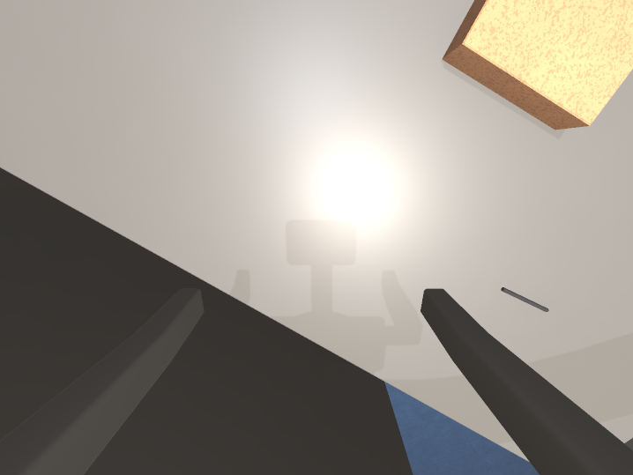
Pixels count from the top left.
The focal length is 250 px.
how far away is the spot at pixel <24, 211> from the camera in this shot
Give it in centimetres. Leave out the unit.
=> 45.6
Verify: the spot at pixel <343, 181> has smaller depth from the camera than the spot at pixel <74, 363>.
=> Yep
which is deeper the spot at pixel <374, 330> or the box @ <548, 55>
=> spot at pixel <374, 330>
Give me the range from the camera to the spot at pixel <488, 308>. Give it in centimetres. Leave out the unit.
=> 23.1
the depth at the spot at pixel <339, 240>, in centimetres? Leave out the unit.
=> 21.1
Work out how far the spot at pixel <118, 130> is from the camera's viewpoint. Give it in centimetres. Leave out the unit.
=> 18.6
